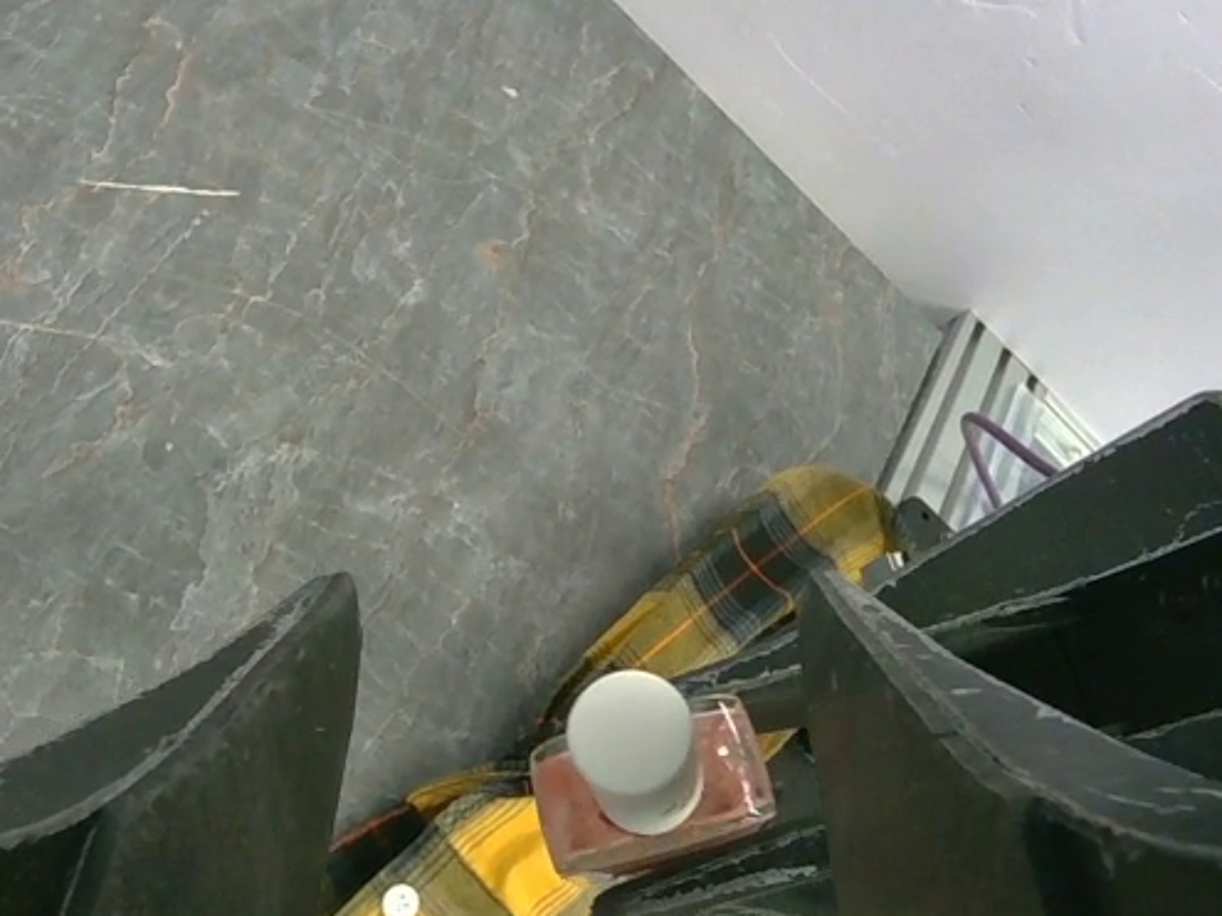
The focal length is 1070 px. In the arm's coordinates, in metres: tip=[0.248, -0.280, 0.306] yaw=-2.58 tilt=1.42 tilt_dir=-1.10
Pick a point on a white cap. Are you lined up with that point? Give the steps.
White cap: at (633, 717)
Where the gripper would land, going straight down: (171, 879)
Gap right in the image ~ 0.007 m
Gap up in the image ~ -0.016 m, ignoring height (the point only appears above the landing spot because of the viewpoint)
Image right, in the arm's axes = (cos(yaw), sin(yaw)) = (cos(-2.58), sin(-2.58)) = (-0.846, -0.533)
Image up, in the arm's axes = (-sin(yaw), cos(yaw)) = (0.533, -0.846)
Move = gap right * image right + gap up * image up = 0.007 * (-0.846, -0.533) + (-0.016) * (0.533, -0.846) = (-0.014, 0.010) m
New position = tip + move = (0.248, -0.280) + (-0.014, 0.010) = (0.234, -0.270) m
Length of the move = sqrt((-0.014)**2 + 0.010**2) = 0.017 m
Lined up (within 0.02 m)? 0.017 < 0.02, so yes
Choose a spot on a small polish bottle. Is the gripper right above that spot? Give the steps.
Small polish bottle: at (652, 786)
Where the gripper would land, going straight down: (171, 879)
Gap right in the image ~ 0.013 m
Gap up in the image ~ -0.024 m, ignoring height (the point only appears above the landing spot because of the viewpoint)
Image right, in the arm's axes = (cos(yaw), sin(yaw)) = (cos(-2.58), sin(-2.58)) = (-0.846, -0.533)
Image up, in the arm's axes = (-sin(yaw), cos(yaw)) = (0.533, -0.846)
Move = gap right * image right + gap up * image up = 0.013 * (-0.846, -0.533) + (-0.024) * (0.533, -0.846) = (-0.024, 0.013) m
New position = tip + move = (0.248, -0.280) + (-0.024, 0.013) = (0.224, -0.267) m
Length of the move = sqrt((-0.024)**2 + 0.013**2) = 0.027 m
Lined up (within 0.02 m)? 0.027 >= 0.02, so no
